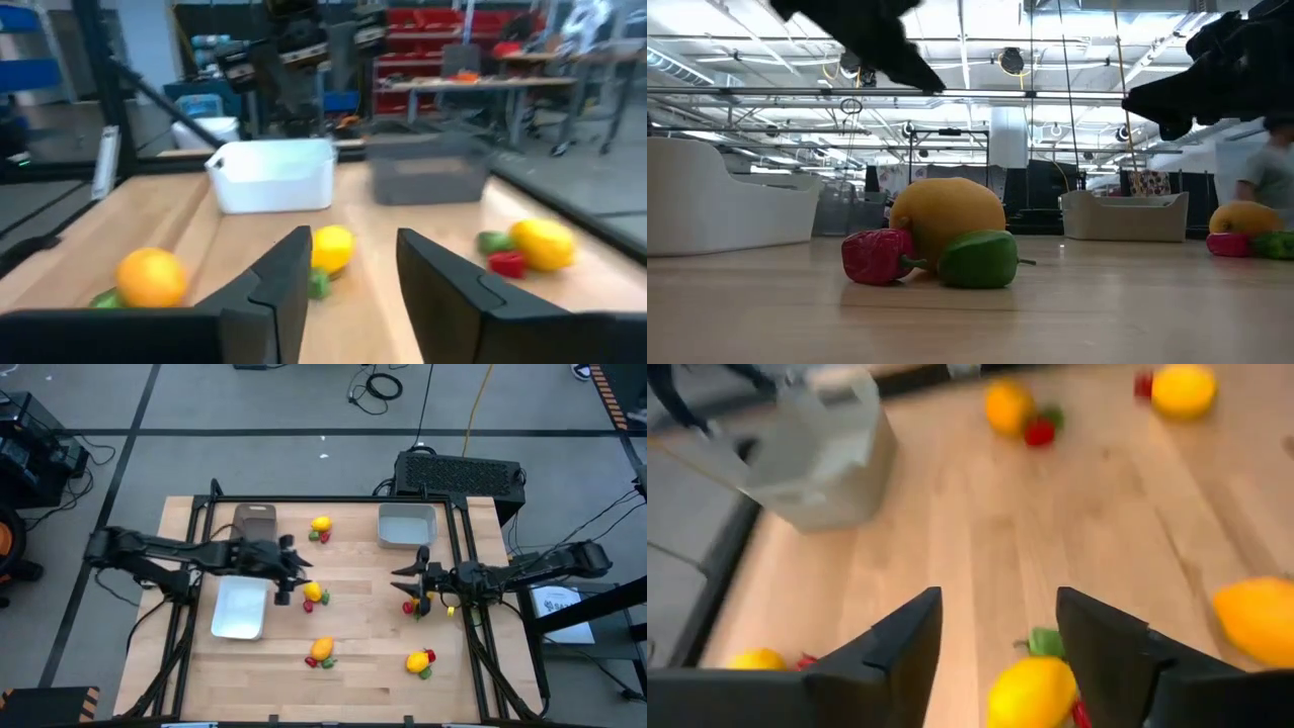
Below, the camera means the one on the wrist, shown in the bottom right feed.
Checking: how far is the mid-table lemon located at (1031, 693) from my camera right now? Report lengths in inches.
8.6 in.
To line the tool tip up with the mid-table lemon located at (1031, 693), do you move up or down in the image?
Down.
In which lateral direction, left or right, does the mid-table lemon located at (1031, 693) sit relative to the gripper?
Right.
